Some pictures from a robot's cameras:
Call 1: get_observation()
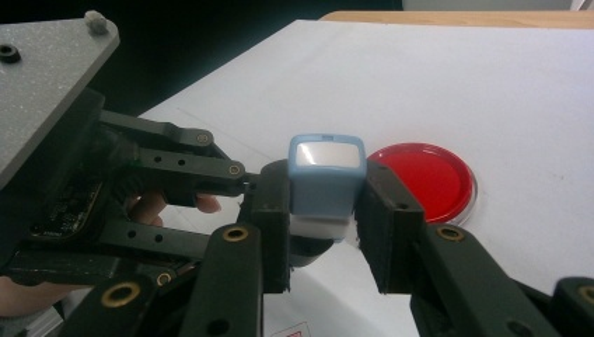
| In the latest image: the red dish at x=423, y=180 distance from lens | 0.206m |
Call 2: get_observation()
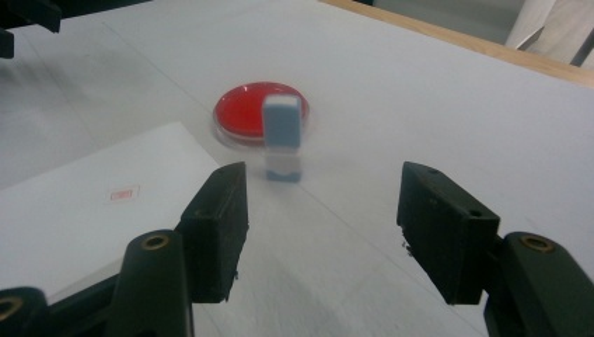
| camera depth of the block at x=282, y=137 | 0.185m |
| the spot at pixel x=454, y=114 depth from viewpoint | 0.270m |
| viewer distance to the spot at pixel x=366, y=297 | 0.157m |
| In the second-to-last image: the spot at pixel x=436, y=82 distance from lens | 0.307m |
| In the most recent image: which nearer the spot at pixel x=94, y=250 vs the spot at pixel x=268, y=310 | The spot at pixel x=268, y=310 |
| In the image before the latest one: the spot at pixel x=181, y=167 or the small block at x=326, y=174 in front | The small block at x=326, y=174 |
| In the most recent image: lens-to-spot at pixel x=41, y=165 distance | 0.229m |
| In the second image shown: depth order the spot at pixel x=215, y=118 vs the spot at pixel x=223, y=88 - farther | The spot at pixel x=223, y=88 |
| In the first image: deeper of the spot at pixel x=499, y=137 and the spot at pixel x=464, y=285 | The spot at pixel x=499, y=137 |
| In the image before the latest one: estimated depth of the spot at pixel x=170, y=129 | 0.138m |
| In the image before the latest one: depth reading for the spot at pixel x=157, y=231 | 0.118m |
